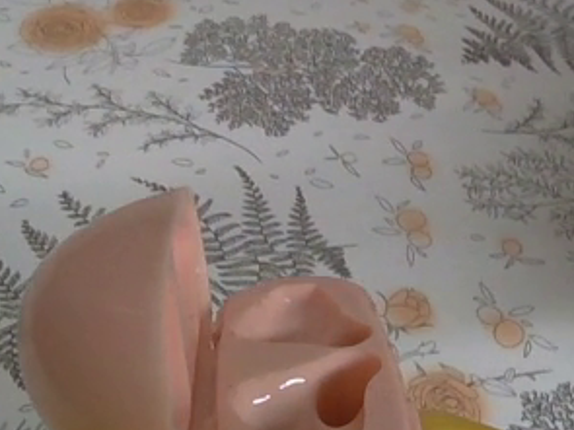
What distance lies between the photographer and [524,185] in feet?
1.111

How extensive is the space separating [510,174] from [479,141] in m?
0.023

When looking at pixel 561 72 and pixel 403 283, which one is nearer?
pixel 403 283

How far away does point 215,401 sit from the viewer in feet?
0.244

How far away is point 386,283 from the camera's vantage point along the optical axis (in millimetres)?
297

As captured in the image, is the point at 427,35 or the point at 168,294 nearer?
the point at 168,294

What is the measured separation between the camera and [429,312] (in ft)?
0.952

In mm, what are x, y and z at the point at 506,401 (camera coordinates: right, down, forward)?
(78, 66, 269)

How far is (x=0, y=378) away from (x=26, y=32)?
189 millimetres

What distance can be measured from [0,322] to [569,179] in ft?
0.809

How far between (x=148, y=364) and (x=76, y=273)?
0.013 meters

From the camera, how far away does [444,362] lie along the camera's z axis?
0.909 feet

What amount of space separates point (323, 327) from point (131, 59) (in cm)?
30.4

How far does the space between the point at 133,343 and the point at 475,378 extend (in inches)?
9.02

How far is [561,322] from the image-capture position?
0.962 ft

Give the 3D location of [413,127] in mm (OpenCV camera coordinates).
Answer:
(60, -42, 356)

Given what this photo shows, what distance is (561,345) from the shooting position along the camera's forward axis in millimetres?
286

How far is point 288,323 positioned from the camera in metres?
0.090

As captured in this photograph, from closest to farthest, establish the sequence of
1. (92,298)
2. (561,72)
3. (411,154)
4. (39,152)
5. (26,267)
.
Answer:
(92,298), (26,267), (39,152), (411,154), (561,72)

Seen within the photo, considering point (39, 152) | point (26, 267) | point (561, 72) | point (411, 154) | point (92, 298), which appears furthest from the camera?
point (561, 72)

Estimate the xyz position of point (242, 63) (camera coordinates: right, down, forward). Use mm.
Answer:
(-22, -76, 374)

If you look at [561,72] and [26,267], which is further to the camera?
[561,72]

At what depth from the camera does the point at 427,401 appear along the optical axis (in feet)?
0.874
